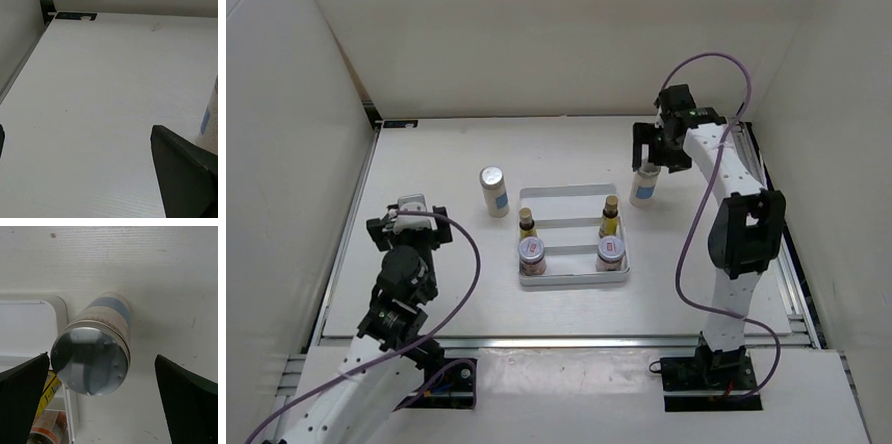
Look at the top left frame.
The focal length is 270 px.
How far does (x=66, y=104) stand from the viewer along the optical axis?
50.0cm

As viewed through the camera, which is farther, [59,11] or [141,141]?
[59,11]

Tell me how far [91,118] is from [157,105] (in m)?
0.119

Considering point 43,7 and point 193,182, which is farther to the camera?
point 43,7

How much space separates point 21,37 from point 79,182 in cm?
40.4

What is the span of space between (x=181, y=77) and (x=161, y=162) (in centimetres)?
41.6

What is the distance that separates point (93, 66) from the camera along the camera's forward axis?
56.0 cm

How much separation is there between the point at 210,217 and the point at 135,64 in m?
0.488

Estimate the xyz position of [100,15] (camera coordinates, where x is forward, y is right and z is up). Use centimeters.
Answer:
(67.8, -2.3, 23.9)

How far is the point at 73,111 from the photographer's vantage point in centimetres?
48.7

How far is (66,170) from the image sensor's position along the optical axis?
0.417 meters

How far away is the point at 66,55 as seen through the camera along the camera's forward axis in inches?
23.25

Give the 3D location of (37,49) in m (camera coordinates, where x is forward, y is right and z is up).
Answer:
(0.611, -0.169, 0.139)

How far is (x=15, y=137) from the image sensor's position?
0.462 m

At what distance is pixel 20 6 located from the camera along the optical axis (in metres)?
0.605

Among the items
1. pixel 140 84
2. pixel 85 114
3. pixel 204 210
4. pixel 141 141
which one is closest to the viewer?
pixel 204 210

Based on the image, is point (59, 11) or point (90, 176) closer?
point (90, 176)

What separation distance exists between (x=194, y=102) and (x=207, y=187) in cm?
41.7

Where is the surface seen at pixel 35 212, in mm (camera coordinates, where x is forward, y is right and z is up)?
(379, -106, -149)

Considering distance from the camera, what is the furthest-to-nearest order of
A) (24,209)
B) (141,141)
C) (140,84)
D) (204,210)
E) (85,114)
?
(140,84), (85,114), (141,141), (24,209), (204,210)

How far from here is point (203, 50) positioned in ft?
1.849

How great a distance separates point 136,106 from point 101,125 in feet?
0.235

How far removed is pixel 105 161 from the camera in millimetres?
421
